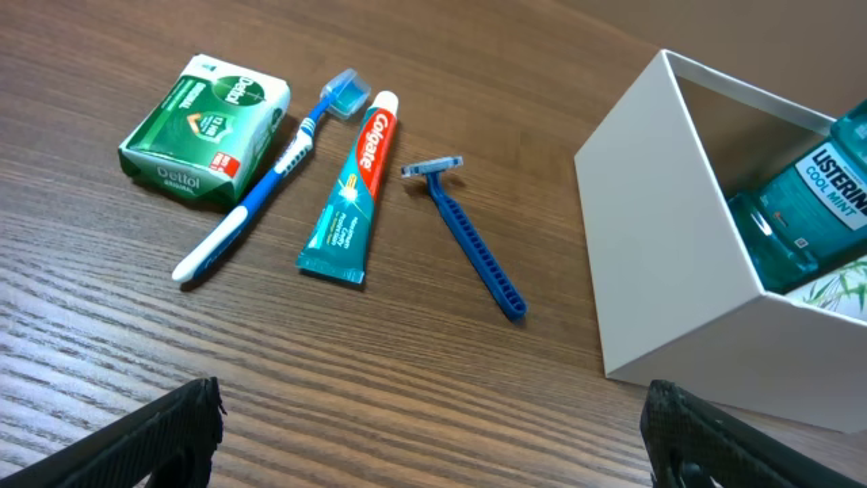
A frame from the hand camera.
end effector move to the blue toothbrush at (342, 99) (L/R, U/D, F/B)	left 6 centimetres, then up 3 centimetres, then forward 24 centimetres
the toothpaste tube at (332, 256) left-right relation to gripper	left
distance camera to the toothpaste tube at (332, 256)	23 centimetres
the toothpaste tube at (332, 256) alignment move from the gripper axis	left 5 centimetres, then down 3 centimetres
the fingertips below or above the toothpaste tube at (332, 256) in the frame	below
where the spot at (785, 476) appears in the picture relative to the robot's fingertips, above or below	below
